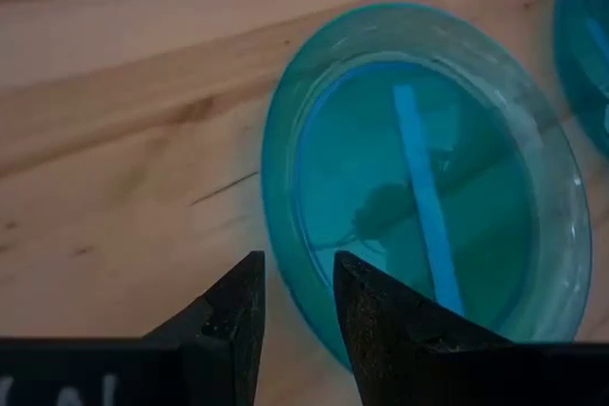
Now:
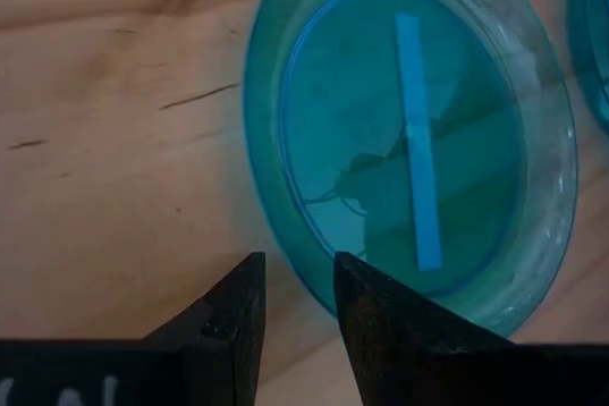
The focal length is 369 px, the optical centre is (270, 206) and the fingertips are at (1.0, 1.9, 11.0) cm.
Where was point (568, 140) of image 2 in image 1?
[575, 185]
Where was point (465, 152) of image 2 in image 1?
[476, 204]
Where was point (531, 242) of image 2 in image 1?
[550, 292]
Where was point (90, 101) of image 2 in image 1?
[132, 205]
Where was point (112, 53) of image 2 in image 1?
[148, 161]
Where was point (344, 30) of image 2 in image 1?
[345, 109]
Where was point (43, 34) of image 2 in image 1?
[91, 155]
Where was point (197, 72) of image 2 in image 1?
[219, 167]
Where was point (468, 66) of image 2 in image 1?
[466, 121]
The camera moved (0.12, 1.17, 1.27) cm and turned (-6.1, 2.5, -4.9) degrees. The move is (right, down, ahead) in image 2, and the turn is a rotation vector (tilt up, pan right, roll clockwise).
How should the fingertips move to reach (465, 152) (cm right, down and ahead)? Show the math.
In image 1: (476, 204)
Lens distortion: small
Corrected for the turn = (476, 204) rotated by (6.1, -2.5, 4.9) degrees = (457, 182)
Shift in y = 182 - 152 = 30 px
Pixels from centre = 182 - 206 = -24 px
Depth = (focal length · move down - pixels from centre · move ahead) / shift = (369 · 1.17 - (-24) · 1.27) / 30 = (431.73 - (-30.48)) / 30 = 462.21 / 30 = 15.4 cm
Right of the camera = (x - centre x) · depth / focal length = (465 - 270) · 15.4 / 369 = 8.1 cm
Down from the camera = (y - centre y) · depth / focal length = (152 - 206) · 15.4 / 369 = -2.3 cm
Offset = (right, down, depth) - fingertips = (8.1, -2.3, 15.4) - (1.0, 1.9, 11.0) = (7.1, -4.2, 4.4) cm
Between the fingers? no
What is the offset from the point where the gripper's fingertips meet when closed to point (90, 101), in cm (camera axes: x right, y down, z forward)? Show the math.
In image 1: (132, 205)
Lens distortion: small
Corrected for the turn = (132, 205) rotated by (6.1, -2.5, 4.9) degrees = (114, 152)
Shift in y = 152 - 101 = 51 px
Pixels from centre = 152 - 206 = -54 px
Depth = (focal length · move down - pixels from centre · move ahead) / shift = (369 · 1.17 - (-54) · 1.27) / 51 = (431.73 - (-68.58)) / 51 = 500.31 / 51 = 9.8 cm
Right of the camera = (x - centre x) · depth / focal length = (90 - 270) · 9.8 / 369 = -4.8 cm
Down from the camera = (y - centre y) · depth / focal length = (101 - 206) · 9.8 / 369 = -2.8 cm
Offset = (right, down, depth) - fingertips = (-4.8, -2.8, 9.8) - (1.0, 1.9, 11.0) = (-5.8, -4.7, -1.2) cm
Between the fingers? no
